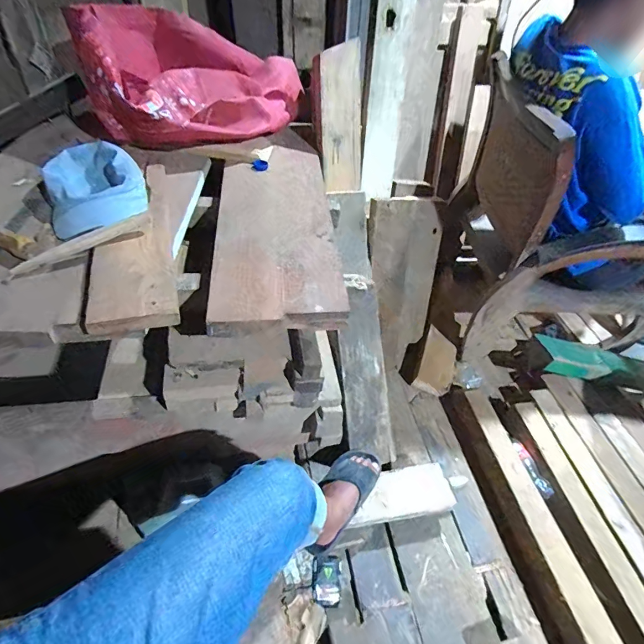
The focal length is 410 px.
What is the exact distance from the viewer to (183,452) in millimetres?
1047

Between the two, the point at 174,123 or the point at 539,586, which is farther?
the point at 539,586

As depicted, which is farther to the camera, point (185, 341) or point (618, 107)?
point (618, 107)

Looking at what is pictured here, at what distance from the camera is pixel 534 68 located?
92.4cm

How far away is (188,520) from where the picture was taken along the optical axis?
1.588ft

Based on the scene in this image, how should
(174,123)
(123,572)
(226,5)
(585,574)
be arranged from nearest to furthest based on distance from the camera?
1. (123,572)
2. (174,123)
3. (585,574)
4. (226,5)

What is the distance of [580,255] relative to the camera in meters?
1.01

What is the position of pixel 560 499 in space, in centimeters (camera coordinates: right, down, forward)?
(62.8, 46.9, 108.1)

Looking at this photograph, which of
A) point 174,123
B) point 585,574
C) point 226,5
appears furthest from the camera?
point 226,5

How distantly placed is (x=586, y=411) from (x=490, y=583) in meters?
0.56

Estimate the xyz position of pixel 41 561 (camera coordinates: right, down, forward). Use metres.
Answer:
(-0.655, 0.559, 0.956)

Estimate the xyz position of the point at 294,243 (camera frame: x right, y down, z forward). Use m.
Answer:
(-0.051, -0.142, 0.746)

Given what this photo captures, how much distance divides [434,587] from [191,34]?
58.91 inches

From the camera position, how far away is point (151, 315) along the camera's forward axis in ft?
1.87

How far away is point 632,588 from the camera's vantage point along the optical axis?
0.95 metres

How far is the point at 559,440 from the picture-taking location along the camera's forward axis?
1.16 meters

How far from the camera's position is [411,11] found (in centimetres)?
99.4

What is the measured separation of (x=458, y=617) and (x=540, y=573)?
0.746 ft

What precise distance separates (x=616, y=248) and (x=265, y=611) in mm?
1183

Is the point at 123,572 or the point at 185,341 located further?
the point at 185,341

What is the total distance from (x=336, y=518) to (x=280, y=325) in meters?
0.49

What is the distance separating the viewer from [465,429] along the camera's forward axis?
122.3 cm

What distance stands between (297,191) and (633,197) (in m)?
0.77
